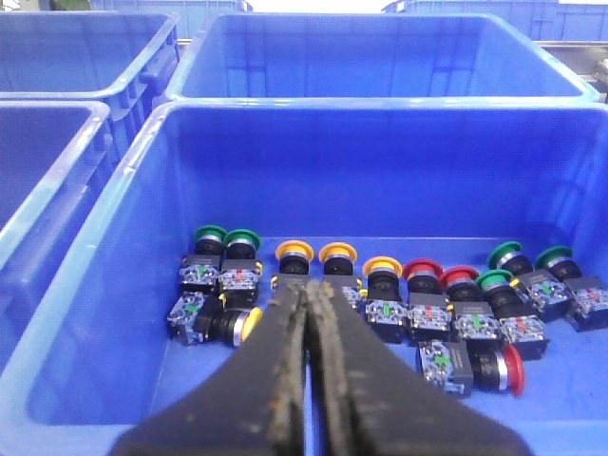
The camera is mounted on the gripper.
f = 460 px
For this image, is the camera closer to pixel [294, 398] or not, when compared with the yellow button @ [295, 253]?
Yes

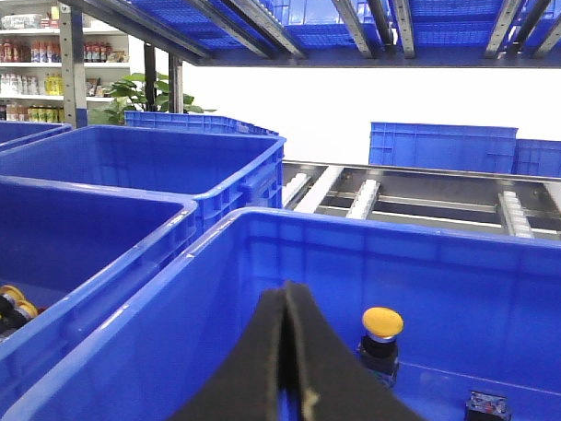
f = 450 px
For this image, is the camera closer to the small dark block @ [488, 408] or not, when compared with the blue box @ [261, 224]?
Yes

